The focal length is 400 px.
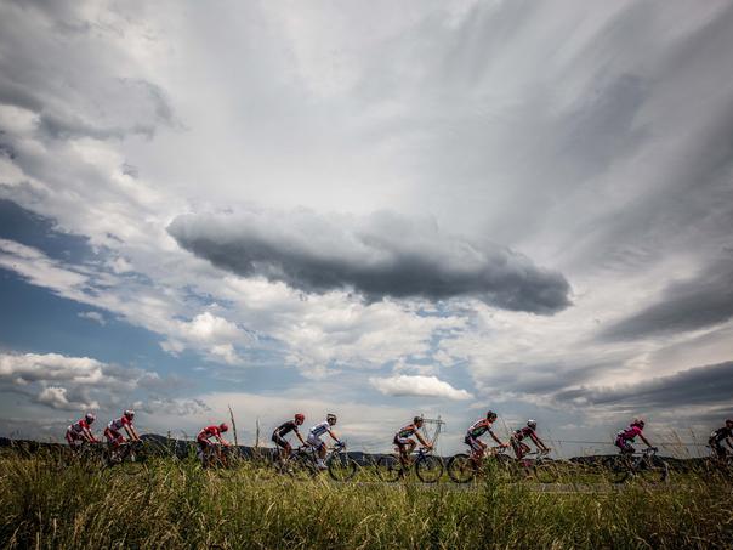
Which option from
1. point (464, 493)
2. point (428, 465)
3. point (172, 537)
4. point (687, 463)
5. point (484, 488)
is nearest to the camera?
point (172, 537)

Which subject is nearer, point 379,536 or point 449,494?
point 379,536

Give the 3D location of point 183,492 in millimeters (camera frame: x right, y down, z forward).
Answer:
(-2318, 2785, 5103)

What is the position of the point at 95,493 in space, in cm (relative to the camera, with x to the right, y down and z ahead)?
(-345, 281, 512)

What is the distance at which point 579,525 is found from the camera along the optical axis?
6268 mm

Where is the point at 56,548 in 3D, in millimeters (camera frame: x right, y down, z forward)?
(-3046, 2703, 3945)

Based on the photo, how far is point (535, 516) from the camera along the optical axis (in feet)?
19.5

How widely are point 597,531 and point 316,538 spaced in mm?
4334

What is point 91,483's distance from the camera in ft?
17.3

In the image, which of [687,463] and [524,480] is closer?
[524,480]

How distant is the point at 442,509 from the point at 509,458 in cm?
248

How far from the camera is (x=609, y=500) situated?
22.7 feet

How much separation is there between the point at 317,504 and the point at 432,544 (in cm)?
163

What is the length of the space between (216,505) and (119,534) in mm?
1055

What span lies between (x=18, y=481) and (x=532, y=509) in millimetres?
7241

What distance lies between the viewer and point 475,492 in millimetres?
6446

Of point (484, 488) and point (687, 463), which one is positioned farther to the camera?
point (687, 463)

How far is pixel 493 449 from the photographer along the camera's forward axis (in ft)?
21.4

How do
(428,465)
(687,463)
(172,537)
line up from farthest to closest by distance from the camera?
(428,465) > (687,463) > (172,537)

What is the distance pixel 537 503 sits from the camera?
6.40m

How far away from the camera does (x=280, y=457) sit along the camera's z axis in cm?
694

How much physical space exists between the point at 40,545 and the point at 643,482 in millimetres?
9379

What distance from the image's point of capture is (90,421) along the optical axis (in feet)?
55.9
